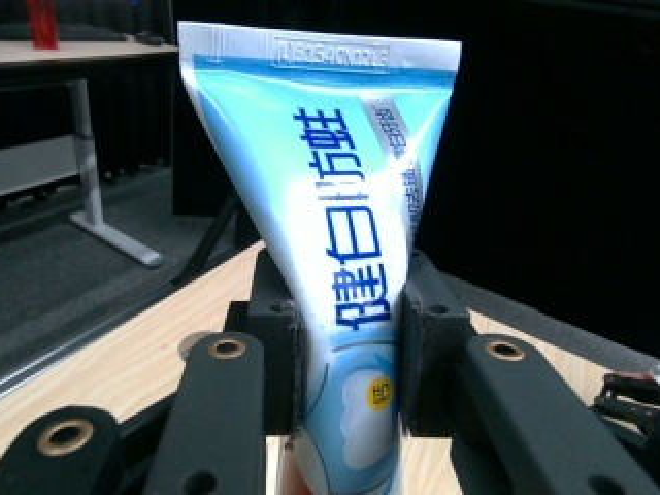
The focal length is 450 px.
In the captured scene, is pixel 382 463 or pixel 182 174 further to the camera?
pixel 182 174

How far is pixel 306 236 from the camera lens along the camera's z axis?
0.273 feet

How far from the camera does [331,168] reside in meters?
0.087

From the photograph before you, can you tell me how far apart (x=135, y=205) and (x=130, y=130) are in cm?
47.1

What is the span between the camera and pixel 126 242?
5.461 ft

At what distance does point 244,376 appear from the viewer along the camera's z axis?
64mm

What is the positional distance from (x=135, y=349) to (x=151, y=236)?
149.3cm

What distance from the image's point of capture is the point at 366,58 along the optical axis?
0.094 metres

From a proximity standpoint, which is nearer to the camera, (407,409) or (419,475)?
(407,409)

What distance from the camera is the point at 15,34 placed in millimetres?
1120

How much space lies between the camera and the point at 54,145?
153.9 centimetres

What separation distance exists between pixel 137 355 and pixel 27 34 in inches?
46.38

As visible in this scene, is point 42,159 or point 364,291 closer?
point 364,291

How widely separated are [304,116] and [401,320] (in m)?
0.044

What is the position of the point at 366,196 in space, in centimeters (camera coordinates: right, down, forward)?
(0.7, -1.0, 8.7)

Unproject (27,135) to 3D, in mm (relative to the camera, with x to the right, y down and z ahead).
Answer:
(-1080, -402, 1519)

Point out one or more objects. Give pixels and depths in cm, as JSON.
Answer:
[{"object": "tube", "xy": [347, 248], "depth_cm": 8.5}]

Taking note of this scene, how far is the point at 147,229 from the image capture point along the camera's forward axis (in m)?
1.831
